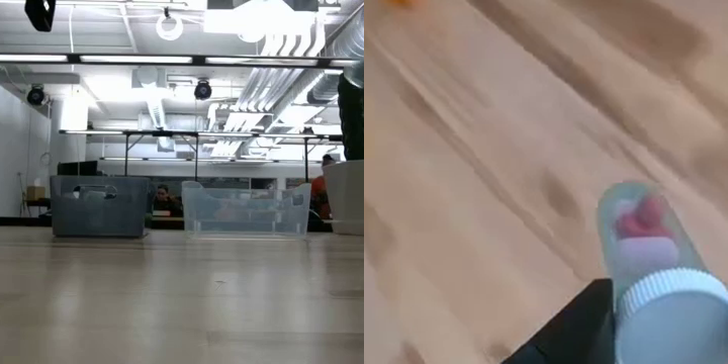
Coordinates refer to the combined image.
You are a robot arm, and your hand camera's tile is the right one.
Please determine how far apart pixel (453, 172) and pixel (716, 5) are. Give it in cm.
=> 24.3
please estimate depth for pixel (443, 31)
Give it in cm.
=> 49.8
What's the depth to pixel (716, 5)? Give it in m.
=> 0.348
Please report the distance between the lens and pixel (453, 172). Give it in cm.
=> 43.3
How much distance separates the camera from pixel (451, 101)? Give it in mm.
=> 462
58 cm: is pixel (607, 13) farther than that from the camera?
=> no
